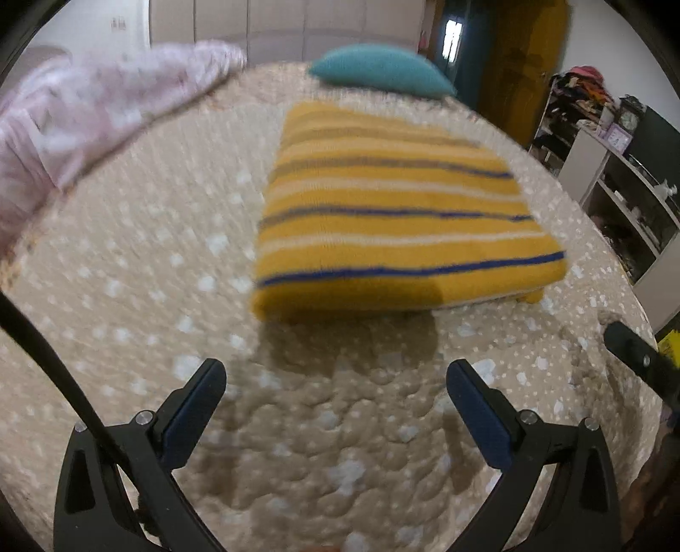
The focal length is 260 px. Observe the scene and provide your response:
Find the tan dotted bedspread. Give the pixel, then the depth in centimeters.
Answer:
[127, 297], 15.0 centimeters

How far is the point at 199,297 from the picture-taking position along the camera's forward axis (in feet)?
0.51

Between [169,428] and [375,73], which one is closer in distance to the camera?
[169,428]

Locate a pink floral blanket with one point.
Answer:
[85,114]

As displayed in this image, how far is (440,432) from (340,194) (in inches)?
5.51

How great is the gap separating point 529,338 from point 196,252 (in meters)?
0.25

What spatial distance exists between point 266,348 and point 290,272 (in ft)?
0.15

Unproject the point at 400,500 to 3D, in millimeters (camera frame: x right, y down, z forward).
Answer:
(30, 101, 90)

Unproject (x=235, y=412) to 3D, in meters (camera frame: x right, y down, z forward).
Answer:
(-0.051, 0.063, 0.114)

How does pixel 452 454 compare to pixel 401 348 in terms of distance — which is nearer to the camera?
pixel 452 454

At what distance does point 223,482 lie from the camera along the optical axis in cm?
9.0

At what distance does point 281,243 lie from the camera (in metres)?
0.13

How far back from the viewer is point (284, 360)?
13.4 centimetres

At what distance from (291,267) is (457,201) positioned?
116 millimetres

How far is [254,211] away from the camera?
0.21 meters

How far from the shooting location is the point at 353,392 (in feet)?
0.41

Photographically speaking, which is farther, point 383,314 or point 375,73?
point 375,73

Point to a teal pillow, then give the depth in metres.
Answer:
(382, 69), 0.528 metres

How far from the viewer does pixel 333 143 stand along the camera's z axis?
0.17m

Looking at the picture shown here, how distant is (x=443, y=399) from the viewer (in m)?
0.12
